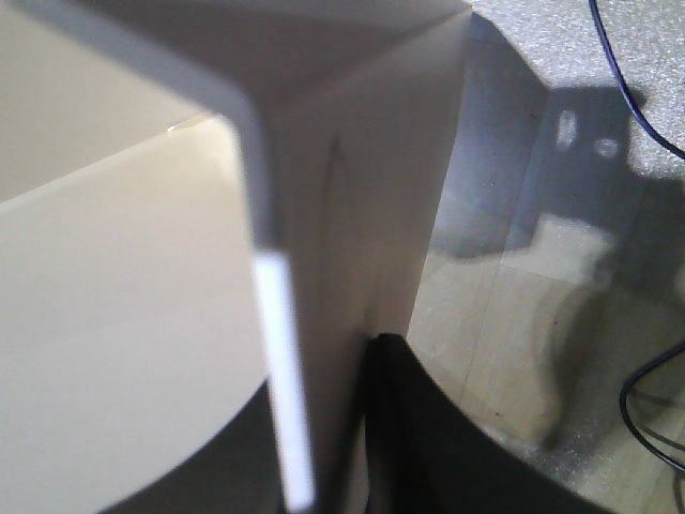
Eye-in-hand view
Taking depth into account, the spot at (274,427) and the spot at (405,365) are 3 cm apart.
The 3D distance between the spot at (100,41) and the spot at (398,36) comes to 6 cm.
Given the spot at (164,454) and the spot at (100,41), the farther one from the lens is the spot at (164,454).
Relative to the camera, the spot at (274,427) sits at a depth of 8 cm.
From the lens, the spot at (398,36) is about 11 cm away.
